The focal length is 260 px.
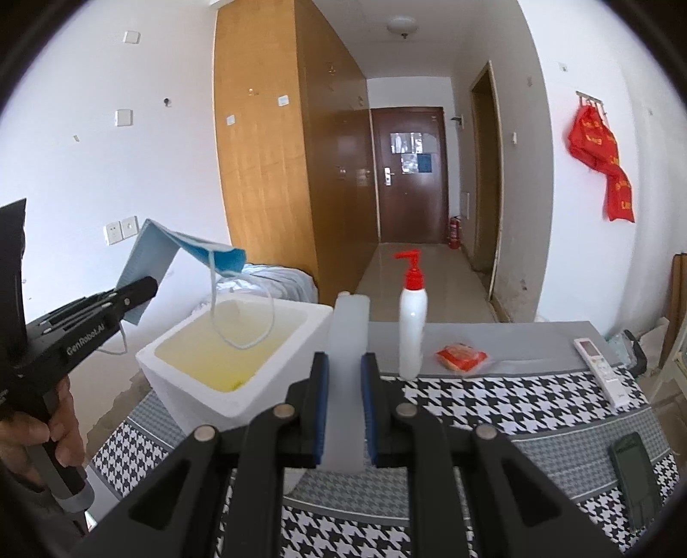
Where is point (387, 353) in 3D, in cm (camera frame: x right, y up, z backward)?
(7.9, -11.0, -46.1)

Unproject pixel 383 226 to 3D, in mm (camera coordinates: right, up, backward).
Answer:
(589, 975, -3797)

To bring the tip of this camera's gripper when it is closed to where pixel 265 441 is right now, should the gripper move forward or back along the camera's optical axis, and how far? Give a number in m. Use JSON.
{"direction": "back", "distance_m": 0.069}

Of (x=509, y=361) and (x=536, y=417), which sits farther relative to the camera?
(x=509, y=361)

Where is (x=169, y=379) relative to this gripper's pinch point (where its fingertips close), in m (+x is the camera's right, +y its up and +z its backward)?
(-0.159, -0.042, -0.062)

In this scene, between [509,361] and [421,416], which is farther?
[509,361]

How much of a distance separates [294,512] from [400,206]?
12.505ft

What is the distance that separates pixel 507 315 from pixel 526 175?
3.217 feet

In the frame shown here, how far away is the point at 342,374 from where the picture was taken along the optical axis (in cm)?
12.1

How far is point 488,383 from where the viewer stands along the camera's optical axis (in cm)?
35.4

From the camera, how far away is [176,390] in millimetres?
188

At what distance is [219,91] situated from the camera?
1143 millimetres

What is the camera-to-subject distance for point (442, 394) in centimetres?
35.5

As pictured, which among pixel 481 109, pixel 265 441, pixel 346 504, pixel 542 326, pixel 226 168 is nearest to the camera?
pixel 265 441

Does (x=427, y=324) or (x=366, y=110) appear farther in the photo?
(x=366, y=110)

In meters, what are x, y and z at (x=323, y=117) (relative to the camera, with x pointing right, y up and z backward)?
(-0.135, 1.153, -1.457)

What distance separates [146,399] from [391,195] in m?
3.740

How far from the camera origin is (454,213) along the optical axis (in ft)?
11.318

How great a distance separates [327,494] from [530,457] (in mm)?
255

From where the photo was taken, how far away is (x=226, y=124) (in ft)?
4.073

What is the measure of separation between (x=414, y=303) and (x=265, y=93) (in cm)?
147.1

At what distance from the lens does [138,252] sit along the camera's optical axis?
16.6 cm

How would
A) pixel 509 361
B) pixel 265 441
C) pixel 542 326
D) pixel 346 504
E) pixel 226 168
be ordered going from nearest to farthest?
pixel 265 441 < pixel 346 504 < pixel 509 361 < pixel 542 326 < pixel 226 168

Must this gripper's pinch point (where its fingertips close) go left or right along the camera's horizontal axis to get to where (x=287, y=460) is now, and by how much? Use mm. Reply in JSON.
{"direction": "left", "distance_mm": 17}

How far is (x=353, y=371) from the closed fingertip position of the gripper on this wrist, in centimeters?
0.9

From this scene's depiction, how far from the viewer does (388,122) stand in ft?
10.222

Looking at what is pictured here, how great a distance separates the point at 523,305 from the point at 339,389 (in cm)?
167.8
